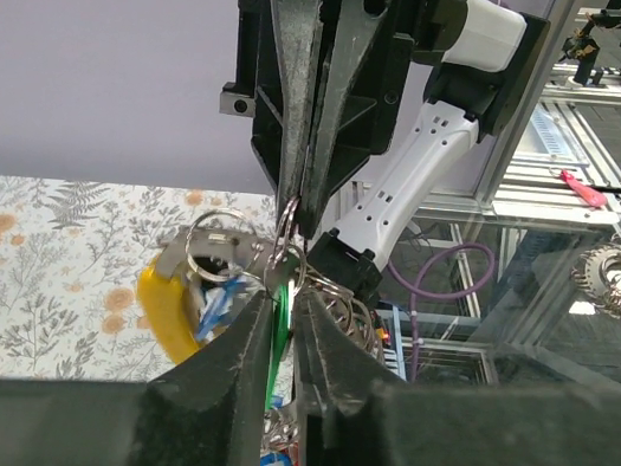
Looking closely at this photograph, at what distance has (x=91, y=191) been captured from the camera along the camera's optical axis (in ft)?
2.50

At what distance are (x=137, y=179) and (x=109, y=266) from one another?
0.25 meters

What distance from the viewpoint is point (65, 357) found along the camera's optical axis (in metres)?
0.54

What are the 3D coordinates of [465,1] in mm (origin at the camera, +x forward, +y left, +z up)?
(295, -97, 145)

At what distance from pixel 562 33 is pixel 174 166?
0.62 metres

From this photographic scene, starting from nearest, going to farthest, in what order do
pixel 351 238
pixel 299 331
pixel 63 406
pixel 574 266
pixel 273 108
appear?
pixel 63 406
pixel 299 331
pixel 273 108
pixel 351 238
pixel 574 266

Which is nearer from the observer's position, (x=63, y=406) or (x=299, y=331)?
(x=63, y=406)

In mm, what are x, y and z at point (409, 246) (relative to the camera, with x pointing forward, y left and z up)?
(732, -156, -22)

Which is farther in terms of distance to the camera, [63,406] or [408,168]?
[408,168]

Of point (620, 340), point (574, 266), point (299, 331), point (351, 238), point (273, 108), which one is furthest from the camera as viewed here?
point (574, 266)

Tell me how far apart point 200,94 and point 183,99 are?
3.0 centimetres

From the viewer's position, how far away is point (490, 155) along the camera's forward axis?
76.1 centimetres

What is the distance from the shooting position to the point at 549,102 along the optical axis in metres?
1.11

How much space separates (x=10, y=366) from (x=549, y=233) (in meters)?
0.82

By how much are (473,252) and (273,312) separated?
2.116 feet

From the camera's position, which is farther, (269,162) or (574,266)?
(574,266)

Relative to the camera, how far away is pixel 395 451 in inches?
1.21

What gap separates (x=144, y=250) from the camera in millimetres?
672

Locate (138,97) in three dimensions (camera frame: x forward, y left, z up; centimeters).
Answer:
(73.0, 27.5, 21.7)

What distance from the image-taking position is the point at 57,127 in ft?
2.53

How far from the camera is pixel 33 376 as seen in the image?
515 millimetres

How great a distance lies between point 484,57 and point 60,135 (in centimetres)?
68.6

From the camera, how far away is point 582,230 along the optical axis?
31.39 inches
